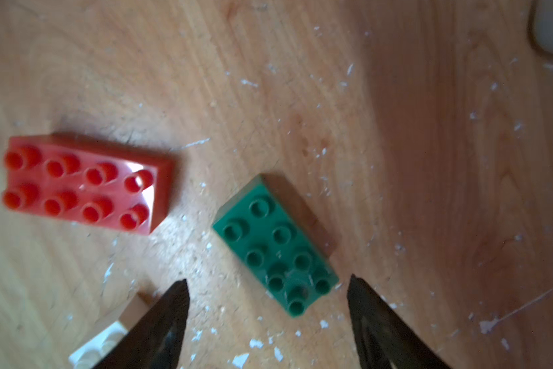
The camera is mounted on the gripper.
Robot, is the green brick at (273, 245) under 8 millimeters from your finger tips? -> no
